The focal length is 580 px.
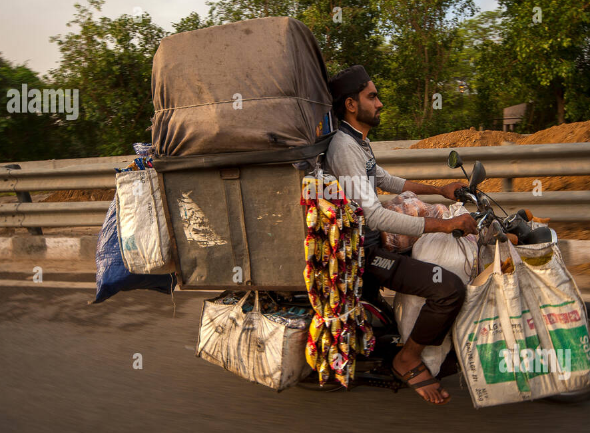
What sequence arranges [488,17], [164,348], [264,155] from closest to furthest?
1. [264,155]
2. [164,348]
3. [488,17]

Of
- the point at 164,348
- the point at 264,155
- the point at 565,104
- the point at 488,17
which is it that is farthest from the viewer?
the point at 488,17

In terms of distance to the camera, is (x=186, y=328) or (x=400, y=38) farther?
(x=400, y=38)

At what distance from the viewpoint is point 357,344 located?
9.80 ft

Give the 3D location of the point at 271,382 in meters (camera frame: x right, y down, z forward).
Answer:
(-0.12, 0.83, 2.94)

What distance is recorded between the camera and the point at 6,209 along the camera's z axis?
7.03 m

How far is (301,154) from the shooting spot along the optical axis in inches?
106

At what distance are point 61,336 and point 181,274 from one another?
1.91m

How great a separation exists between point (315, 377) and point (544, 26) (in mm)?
9162

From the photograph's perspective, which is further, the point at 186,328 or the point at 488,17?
the point at 488,17

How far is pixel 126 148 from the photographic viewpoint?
33.7ft

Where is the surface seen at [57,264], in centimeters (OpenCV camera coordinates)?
(-260, 52, 663)

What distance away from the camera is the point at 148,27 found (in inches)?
396

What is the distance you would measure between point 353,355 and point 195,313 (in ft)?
6.94

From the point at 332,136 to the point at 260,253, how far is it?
27.4 inches

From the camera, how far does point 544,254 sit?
107 inches

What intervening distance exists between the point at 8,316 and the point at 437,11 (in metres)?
10.6

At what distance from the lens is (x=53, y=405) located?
3.48m

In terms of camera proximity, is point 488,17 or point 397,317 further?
point 488,17

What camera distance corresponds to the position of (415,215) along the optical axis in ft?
10.1

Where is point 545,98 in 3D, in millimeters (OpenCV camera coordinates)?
(5459, -2561, 12368)

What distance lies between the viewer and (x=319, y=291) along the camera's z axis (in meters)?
2.78

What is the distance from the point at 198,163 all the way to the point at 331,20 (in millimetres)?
10505
